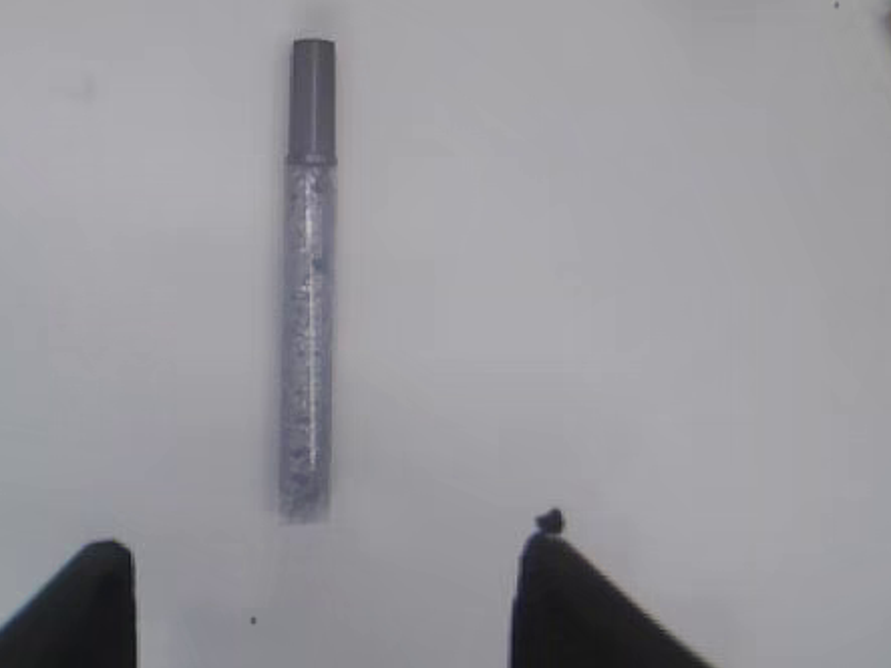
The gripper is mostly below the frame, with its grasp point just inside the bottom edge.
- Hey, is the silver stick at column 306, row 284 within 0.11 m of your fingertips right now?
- No.
